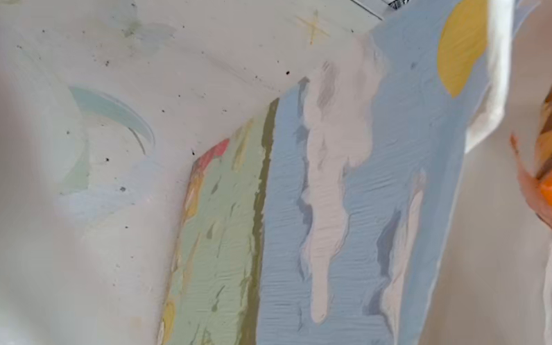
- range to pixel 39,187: 31.2 centimetres.
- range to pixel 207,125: 36.4 centimetres.
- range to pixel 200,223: 27.2 centimetres.
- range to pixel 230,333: 18.3 centimetres.
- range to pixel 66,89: 33.4 centimetres.
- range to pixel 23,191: 30.8 centimetres.
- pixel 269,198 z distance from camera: 18.1 centimetres.
